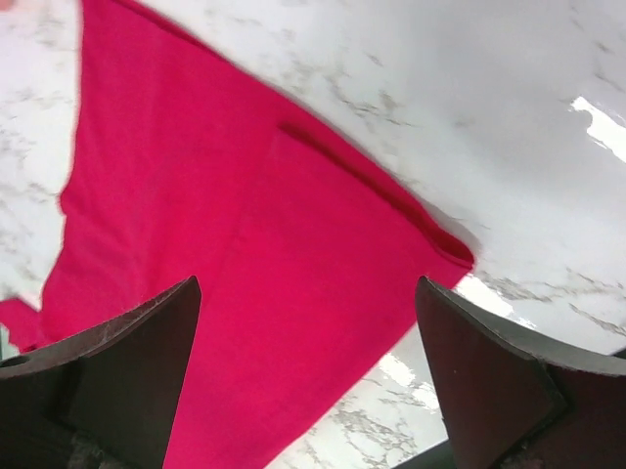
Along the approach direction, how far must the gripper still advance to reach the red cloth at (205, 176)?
0.133 m
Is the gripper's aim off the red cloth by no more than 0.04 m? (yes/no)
no
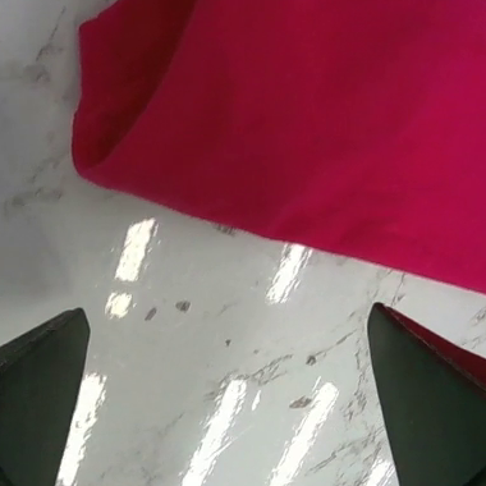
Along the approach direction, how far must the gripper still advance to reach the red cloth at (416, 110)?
0.068 m
